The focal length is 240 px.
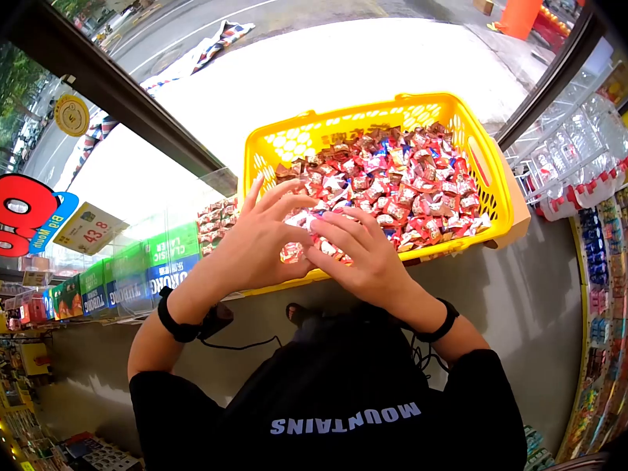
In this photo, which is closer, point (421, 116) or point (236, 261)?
point (236, 261)

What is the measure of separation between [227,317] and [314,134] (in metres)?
0.386

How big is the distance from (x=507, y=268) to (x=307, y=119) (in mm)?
1999

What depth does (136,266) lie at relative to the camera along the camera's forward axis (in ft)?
2.341

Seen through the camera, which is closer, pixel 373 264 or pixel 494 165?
pixel 373 264

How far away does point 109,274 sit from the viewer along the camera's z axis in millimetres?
748

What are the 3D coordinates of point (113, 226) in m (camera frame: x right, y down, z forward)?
(-0.686, -0.040, 0.615)

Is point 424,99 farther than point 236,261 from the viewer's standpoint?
Yes

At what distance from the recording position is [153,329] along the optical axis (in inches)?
9.36

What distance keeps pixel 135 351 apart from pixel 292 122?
0.473 meters

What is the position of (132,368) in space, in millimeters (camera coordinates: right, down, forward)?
(-269, 195, 239)

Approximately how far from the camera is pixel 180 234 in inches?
27.49

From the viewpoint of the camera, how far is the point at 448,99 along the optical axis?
0.385 m

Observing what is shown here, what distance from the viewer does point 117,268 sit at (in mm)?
732

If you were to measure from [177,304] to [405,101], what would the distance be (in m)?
0.512

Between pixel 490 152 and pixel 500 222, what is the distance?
0.132 meters

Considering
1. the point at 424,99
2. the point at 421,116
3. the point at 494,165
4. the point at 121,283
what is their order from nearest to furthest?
the point at 494,165
the point at 424,99
the point at 421,116
the point at 121,283

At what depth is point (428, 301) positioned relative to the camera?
305 mm

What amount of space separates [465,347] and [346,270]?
0.863ft

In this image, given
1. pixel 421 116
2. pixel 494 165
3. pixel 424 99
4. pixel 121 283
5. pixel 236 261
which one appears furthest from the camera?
pixel 121 283

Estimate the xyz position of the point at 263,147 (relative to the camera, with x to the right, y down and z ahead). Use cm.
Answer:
(-10.4, -18.6, 47.3)

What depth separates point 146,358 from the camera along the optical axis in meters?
0.236

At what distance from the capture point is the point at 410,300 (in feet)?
0.967
